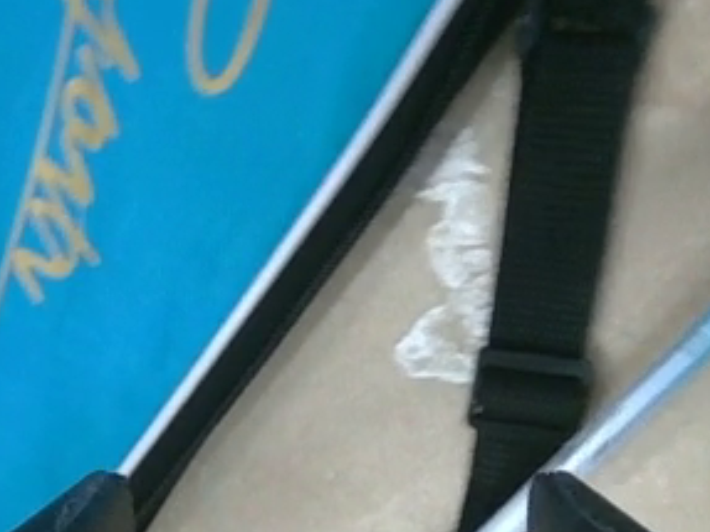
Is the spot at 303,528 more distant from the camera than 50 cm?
no

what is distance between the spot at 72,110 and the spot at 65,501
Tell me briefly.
About 12.2 cm.

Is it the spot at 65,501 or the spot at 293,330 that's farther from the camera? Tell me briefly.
The spot at 293,330.

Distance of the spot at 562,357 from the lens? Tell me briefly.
About 21.1 cm from the camera.

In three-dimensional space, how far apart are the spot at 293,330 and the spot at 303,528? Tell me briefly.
Around 5.0 cm.

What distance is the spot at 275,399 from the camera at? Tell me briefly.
Around 24.5 cm.

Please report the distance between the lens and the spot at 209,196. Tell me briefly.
Approximately 21.9 cm.

